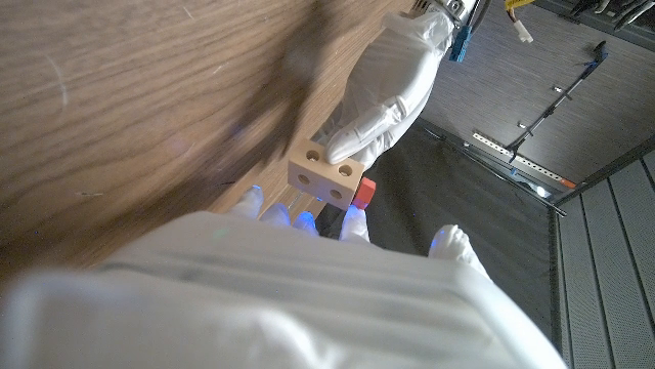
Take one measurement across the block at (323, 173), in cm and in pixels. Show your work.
True span ≈ 6.7 cm
Edges: (290, 158), (356, 188)
Apparent span = √((356 − 290)² + (188 − 158)²) = 72 px
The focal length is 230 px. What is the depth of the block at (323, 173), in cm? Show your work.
Depth = focal length × true span ÷ apparent span = 230 × 6.7 ÷ 72 = 21.4 cm
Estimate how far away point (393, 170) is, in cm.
93.1
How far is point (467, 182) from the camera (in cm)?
97.6
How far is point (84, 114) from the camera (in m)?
0.112
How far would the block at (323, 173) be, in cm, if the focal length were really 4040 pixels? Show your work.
Depth = focal length × true span ÷ apparent span = 4040 × 6.7 ÷ 72 = 375.9 cm
